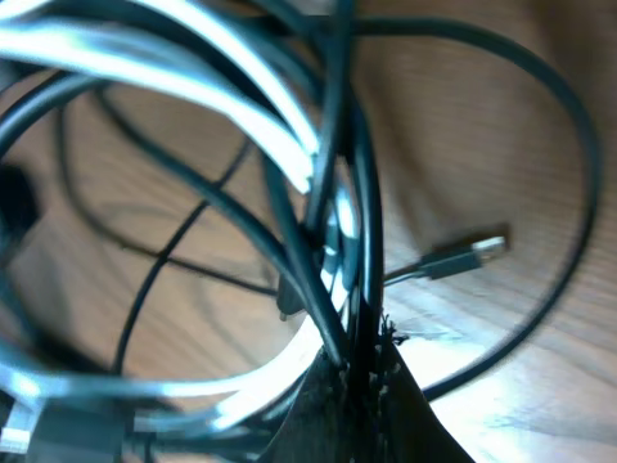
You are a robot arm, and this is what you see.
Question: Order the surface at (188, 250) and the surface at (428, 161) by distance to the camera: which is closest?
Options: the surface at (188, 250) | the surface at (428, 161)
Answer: the surface at (428, 161)

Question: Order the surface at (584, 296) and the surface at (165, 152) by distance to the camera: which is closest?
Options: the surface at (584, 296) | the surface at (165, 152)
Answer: the surface at (584, 296)

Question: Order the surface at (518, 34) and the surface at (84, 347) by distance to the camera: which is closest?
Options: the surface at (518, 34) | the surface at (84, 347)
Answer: the surface at (518, 34)

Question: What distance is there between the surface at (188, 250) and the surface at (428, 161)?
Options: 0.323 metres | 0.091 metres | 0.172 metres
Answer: 0.172 metres

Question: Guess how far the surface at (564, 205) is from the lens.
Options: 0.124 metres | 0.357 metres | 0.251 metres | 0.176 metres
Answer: 0.176 metres

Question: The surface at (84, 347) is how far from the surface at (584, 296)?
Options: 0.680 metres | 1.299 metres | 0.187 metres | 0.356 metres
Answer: 0.356 metres

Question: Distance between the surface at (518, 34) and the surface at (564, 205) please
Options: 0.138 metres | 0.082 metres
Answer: 0.082 metres

